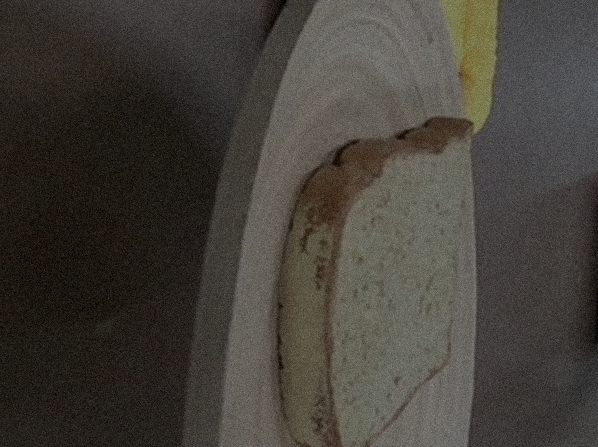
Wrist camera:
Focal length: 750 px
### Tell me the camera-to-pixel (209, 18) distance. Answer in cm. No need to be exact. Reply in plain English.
The range from the camera to pixel (209, 18) is 36 cm.

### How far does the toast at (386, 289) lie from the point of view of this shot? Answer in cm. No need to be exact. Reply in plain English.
The estimated depth of the toast at (386, 289) from the camera is 22 cm.

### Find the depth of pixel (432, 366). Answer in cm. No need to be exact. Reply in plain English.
The z-distance from the camera to pixel (432, 366) is 26 cm.

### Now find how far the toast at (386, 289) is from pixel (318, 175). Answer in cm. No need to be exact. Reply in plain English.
Going straight from pixel (318, 175) to the toast at (386, 289) covers 4 cm.

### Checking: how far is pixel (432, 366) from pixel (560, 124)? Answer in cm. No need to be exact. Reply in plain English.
Pixel (560, 124) lies at a distance from pixel (432, 366) of about 58 cm.

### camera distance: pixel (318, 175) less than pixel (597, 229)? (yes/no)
Yes

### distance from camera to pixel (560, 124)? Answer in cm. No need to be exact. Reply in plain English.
Pixel (560, 124) sits 78 cm from the camera.

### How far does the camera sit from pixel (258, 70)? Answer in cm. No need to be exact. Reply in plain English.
Seen from the camera, pixel (258, 70) lies at a depth of 16 cm.

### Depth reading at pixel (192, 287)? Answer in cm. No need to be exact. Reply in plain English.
Along the camera's viewing axis, pixel (192, 287) is 36 cm out.

